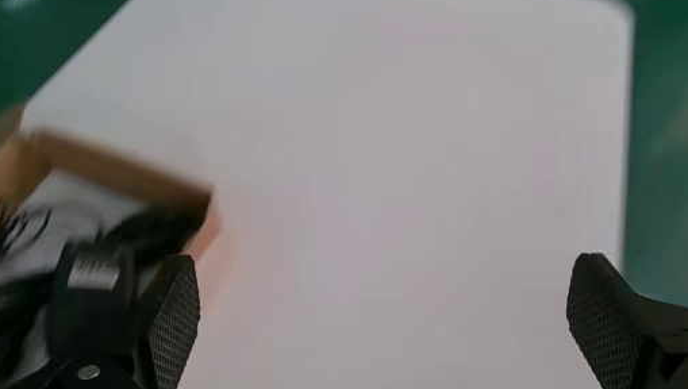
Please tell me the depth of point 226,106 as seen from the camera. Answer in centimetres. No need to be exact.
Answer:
Close to 57 centimeters.
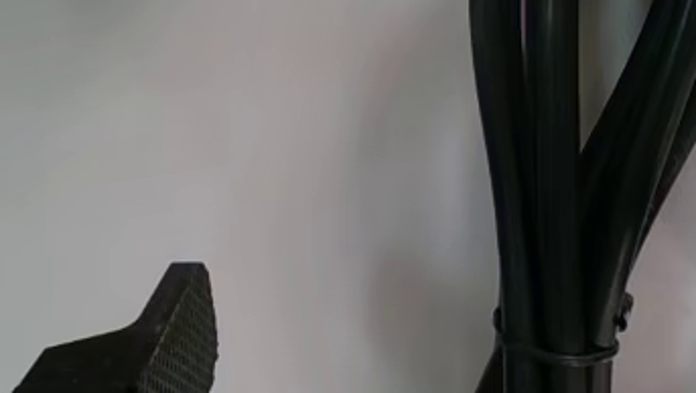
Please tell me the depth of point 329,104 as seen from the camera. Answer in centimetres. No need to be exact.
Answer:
Close to 18 centimeters.
